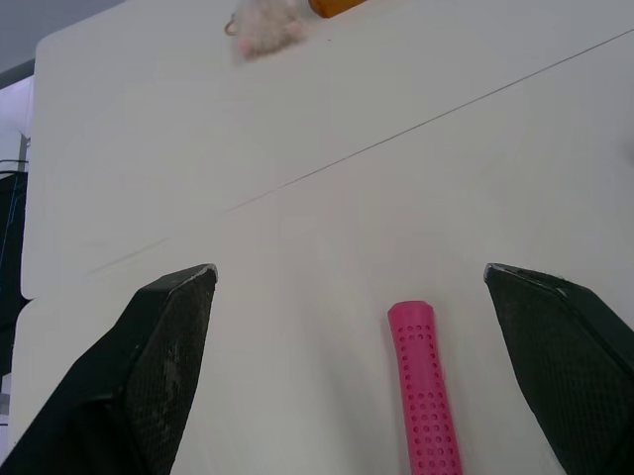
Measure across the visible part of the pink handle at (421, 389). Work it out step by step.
Physical size ≈ 2.1 cm
Opposite edges: (401, 393), (444, 386)
Apparent size = √((444 - 401)² + (393 - 386)²) = 44 px
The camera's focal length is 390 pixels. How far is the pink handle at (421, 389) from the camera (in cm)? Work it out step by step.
Depth = focal length × physical size / apparent size = 390 × 2.1 / 44 = 18.6 cm
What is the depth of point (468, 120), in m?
0.285
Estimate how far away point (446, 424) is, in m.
0.180
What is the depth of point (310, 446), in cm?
19.9
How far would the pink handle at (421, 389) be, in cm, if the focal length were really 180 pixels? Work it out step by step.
Depth = focal length × physical size / apparent size = 180 × 2.1 / 44 = 8.6 cm
